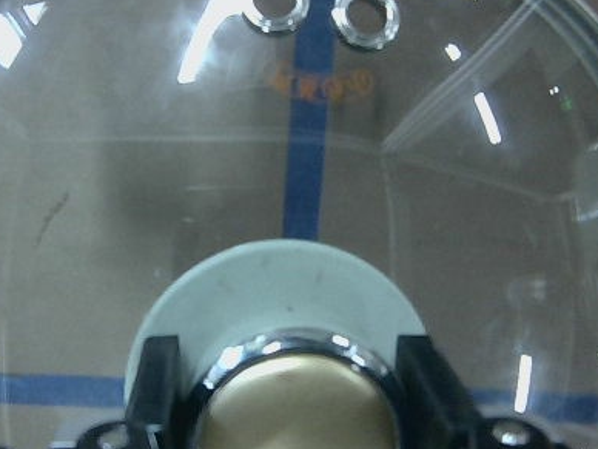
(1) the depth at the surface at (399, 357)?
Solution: About 15.0 centimetres
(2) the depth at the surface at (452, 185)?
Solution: About 20.8 centimetres
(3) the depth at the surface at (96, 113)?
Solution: About 19.2 centimetres
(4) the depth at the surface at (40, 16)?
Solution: About 18.7 centimetres
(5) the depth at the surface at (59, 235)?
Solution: About 19.9 centimetres
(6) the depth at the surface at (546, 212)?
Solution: About 21.2 centimetres
